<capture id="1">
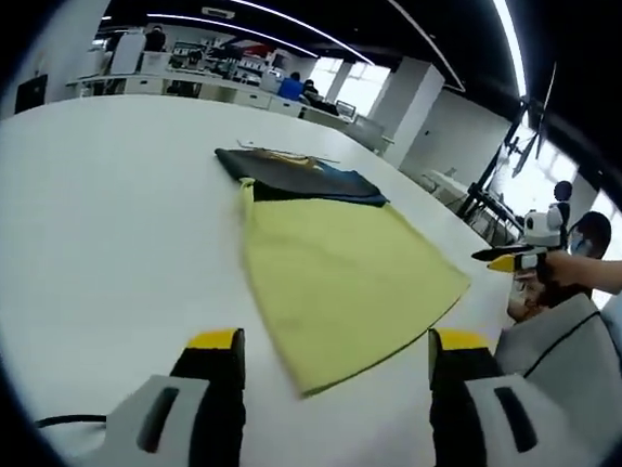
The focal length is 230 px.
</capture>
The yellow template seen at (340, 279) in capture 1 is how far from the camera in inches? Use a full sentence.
The estimated depth of the yellow template seen at (340, 279) in capture 1 from the camera is 9.3 inches.

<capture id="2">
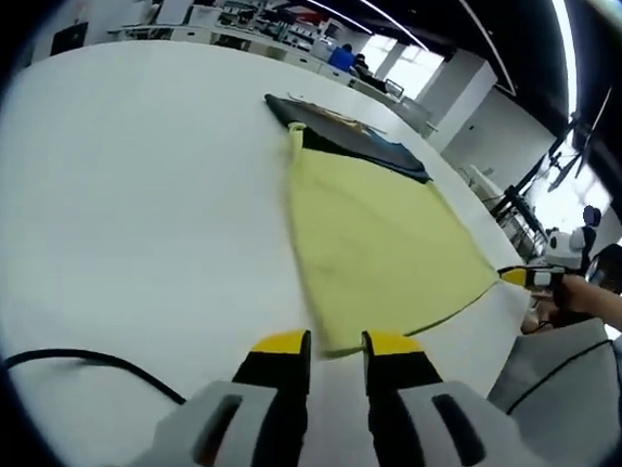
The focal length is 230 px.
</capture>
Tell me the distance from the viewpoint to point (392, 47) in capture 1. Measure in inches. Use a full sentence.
From where the picture was taken, point (392, 47) in capture 1 is about 132.7 inches away.

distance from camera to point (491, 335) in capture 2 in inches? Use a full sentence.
Point (491, 335) in capture 2 appears at a camera distance of 7.8 inches.

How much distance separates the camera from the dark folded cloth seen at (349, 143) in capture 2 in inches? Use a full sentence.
The photo places the dark folded cloth seen at (349, 143) in capture 2 at a depth of 13.4 inches.

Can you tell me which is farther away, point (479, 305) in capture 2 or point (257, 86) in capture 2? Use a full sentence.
When point (479, 305) in capture 2 and point (257, 86) in capture 2 are compared by camera distance, the farther is point (257, 86) in capture 2.

